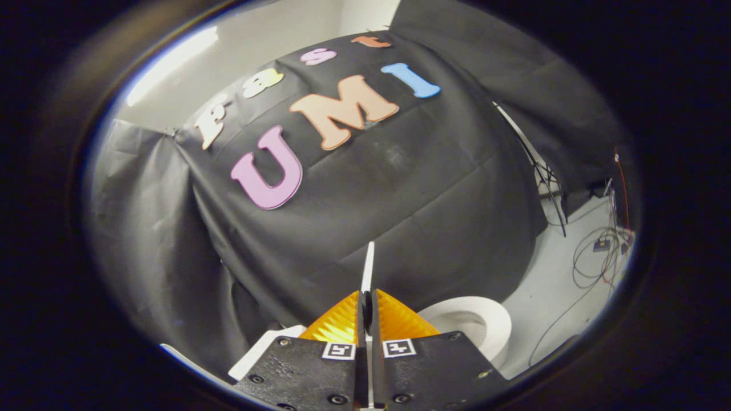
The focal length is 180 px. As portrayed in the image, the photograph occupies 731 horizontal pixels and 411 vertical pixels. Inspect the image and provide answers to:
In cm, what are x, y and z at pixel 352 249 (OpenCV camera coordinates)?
(-5.7, 14.2, 56.2)

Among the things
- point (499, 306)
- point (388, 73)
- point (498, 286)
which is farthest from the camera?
point (388, 73)

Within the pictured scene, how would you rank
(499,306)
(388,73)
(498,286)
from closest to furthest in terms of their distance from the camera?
(499,306) → (498,286) → (388,73)

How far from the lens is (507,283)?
0.514m

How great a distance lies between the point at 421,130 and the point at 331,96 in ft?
1.300

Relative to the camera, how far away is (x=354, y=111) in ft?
1.929

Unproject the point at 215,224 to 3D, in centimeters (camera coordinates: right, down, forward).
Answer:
(-66.3, 7.1, 56.8)

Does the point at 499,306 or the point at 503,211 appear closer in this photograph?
the point at 499,306

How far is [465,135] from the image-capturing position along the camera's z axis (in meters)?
0.562

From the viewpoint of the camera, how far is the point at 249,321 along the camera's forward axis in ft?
1.252

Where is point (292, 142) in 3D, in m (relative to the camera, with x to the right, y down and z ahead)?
(-0.291, -0.288, 0.601)

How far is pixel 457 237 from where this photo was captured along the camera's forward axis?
0.543 metres

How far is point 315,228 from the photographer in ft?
1.896

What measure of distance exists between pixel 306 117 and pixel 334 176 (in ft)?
1.047

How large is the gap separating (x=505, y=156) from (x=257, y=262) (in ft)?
3.526

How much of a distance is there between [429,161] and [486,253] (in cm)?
41.6

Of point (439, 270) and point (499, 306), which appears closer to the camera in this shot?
point (499, 306)

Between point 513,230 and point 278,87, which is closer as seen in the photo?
point 513,230

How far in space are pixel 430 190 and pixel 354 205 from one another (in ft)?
0.805

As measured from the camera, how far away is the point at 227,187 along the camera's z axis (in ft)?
2.069

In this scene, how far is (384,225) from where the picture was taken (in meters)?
0.560

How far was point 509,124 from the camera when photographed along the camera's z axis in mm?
604

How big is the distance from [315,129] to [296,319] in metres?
0.808
